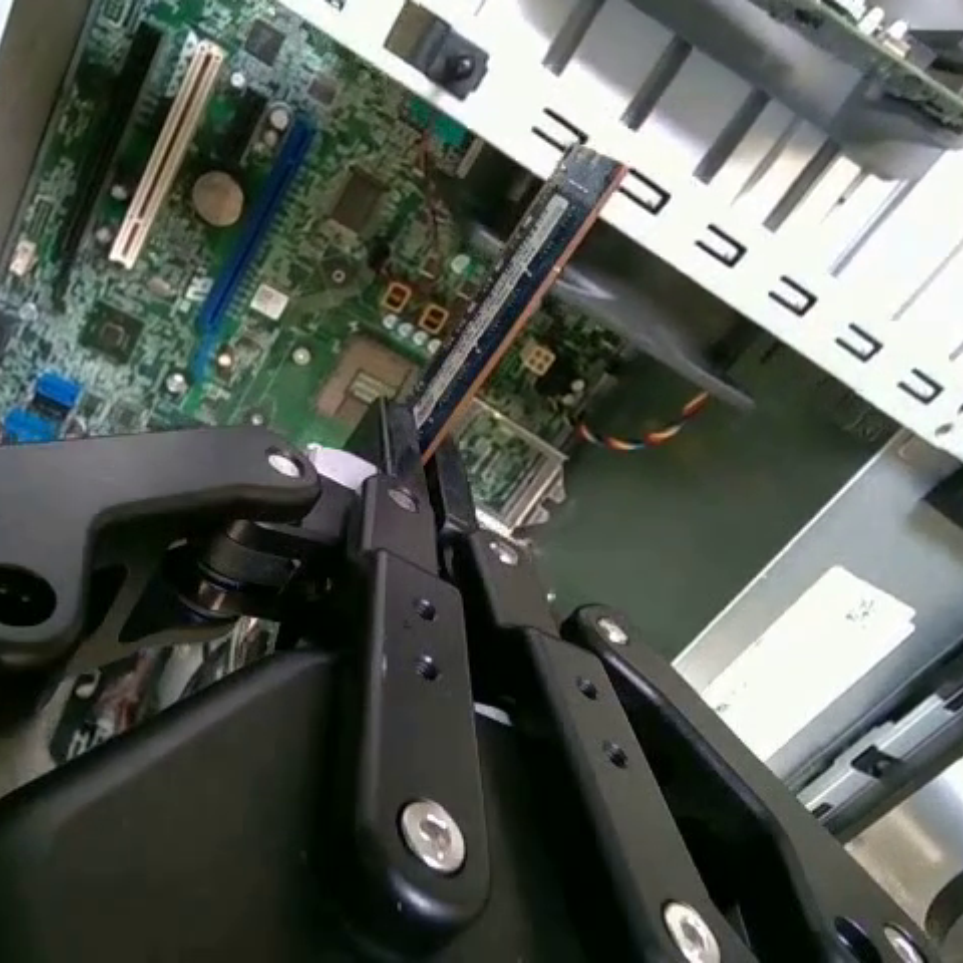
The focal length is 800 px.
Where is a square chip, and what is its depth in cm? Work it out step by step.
Position in the image: (111, 332)
Edge pixels: (87, 321), (136, 345)
Size in the image = sqrt((136 - 87)^2 + (345 - 321)^2) = 55 px
Physical size: about 2.2 cm
Distance from the camera = focal length * physical size / size in the image = 800 * 2.2 / 55 = 32.0 cm
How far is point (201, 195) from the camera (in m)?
0.306
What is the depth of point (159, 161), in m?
0.295
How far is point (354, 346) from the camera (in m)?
0.344
